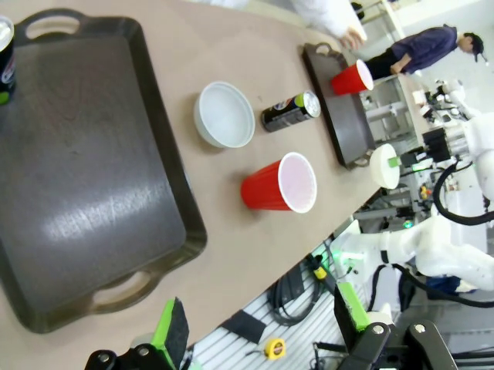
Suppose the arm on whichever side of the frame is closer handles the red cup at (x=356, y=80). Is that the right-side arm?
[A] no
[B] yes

[B]

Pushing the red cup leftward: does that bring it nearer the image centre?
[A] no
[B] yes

[B]

